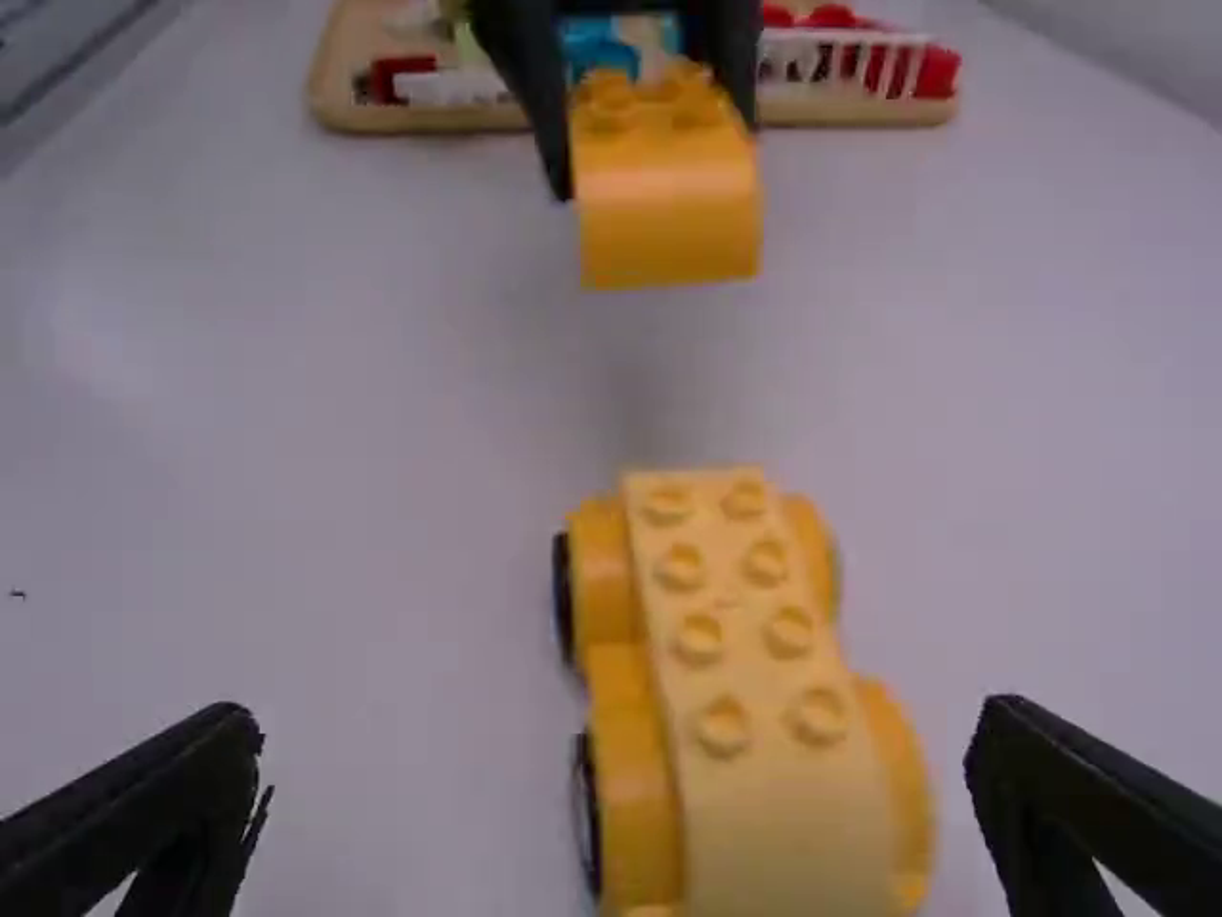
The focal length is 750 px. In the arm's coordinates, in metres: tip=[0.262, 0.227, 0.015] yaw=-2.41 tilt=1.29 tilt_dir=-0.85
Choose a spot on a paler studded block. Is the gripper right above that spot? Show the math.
Paler studded block: pixel (787, 828)
Going straight down, the gripper lands at: (611, 840)
Offset right in the image ≈ 0.026 m
Offset up in the image ≈ -0.001 m
Image right, in the arm's axes = (cos(yaw), sin(yaw)) = (cos(-2.41), sin(-2.41)) = (-0.744, -0.668)
Image up, in the arm's axes = (-sin(yaw), cos(yaw)) = (0.668, -0.744)
Move = offset right × image right + offset up × image up = 0.026 × (-0.744, -0.668) + (-0.001) × (0.668, -0.744) = (-0.020, -0.017) m
Goal = tip + move = (0.262, 0.227) + (-0.020, -0.017) = (0.242, 0.210) m
Distance to move = √((-0.020)² + (-0.017)²) = 0.026 m
Lined up (within 0.02 m)? 0.026 ≥ 0.02, so no
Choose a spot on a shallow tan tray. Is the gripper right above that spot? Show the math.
Shallow tan tray: pixel (430, 119)
Going straight down, the gripper lands at: (611, 840)
Offset right in the image ≈ -0.093 m
Offset up in the image ≈ 0.355 m
Image right, in the arm's axes = (cos(yaw), sin(yaw)) = (cos(-2.41), sin(-2.41)) = (-0.744, -0.668)
Image up, in the arm's axes = (-sin(yaw), cos(yaw)) = (0.668, -0.744)
Move = offset right × image right + offset up × image up = -0.093 × (-0.744, -0.668) + 0.355 × (0.668, -0.744) = (0.306, -0.202) m
Goal = tip + move = (0.262, 0.227) + (0.306, -0.202) = (0.568, 0.025) m
Distance to move = √(0.306² + (-0.202)²) = 0.367 m
Lined up (within 0.02 m)? 0.367 ≥ 0.02, so no
